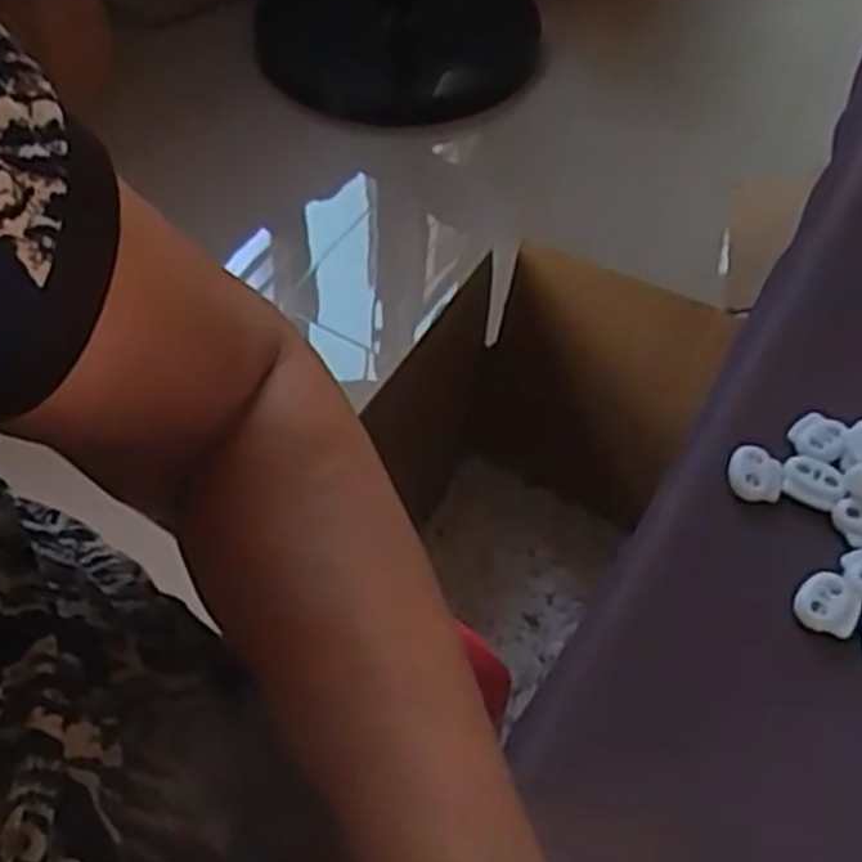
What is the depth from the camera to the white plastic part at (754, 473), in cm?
36.3
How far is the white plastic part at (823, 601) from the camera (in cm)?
33.0
